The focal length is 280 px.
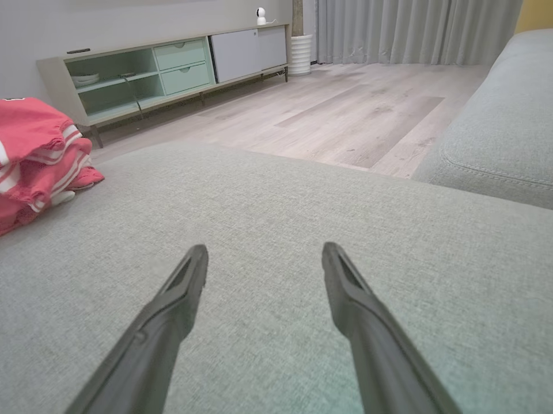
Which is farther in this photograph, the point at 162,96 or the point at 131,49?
the point at 162,96

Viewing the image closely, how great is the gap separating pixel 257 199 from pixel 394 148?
1.188 meters

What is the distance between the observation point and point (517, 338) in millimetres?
129

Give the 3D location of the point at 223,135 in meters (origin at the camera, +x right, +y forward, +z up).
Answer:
(-0.309, 1.665, 0.408)

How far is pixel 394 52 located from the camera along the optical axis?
321.5cm

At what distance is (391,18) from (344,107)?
1.891 meters

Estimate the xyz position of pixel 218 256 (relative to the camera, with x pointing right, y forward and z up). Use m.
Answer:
(-0.042, 0.199, -0.036)

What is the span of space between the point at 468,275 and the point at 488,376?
2.51 inches

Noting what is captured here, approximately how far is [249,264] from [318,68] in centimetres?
361.6

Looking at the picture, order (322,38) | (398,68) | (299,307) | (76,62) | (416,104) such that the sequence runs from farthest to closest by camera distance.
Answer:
(322,38) → (398,68) → (416,104) → (76,62) → (299,307)

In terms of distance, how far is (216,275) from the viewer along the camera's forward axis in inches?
7.17

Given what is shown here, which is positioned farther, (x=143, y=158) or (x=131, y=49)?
(x=131, y=49)

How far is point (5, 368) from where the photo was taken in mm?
142

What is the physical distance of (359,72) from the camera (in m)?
2.954

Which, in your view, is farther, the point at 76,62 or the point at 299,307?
the point at 76,62

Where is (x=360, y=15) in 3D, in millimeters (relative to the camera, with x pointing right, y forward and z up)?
(909, 3258, 2078)

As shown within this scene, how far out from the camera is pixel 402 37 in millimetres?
3123

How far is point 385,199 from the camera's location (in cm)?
25.6

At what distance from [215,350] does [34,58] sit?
7.177ft

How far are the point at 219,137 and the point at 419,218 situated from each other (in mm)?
1529

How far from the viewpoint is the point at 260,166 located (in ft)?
1.143

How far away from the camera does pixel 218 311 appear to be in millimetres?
157

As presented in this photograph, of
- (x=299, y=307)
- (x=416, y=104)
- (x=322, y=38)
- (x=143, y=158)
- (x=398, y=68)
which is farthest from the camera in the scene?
(x=322, y=38)
